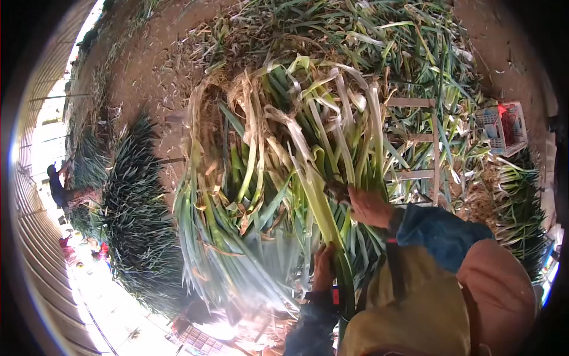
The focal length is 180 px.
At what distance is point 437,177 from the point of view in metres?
0.687

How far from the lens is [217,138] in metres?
0.590

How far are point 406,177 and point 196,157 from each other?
847 mm

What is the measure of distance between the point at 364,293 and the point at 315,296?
0.167 m

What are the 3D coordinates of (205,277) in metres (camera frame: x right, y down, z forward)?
(-0.351, 0.384, 0.610)

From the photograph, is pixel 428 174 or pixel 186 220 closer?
pixel 186 220

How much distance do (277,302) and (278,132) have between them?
669mm

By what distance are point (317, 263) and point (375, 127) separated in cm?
48.8

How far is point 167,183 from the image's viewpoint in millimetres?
1384

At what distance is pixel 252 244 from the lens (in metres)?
0.609

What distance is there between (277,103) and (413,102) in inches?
25.96

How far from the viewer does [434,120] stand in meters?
0.622

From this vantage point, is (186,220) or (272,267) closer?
(186,220)

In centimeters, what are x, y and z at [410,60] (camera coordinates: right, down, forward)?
(68.4, -70.2, 70.2)

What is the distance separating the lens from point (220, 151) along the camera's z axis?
58.4 cm

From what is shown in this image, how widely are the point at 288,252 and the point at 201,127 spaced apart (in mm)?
541

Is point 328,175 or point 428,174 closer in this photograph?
point 328,175

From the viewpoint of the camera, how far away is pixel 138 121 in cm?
131.4

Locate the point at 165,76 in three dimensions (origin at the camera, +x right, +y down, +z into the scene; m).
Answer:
(-1.199, -1.012, 1.209)

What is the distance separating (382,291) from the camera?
13.95 inches

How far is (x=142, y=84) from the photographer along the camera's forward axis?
126.2 cm
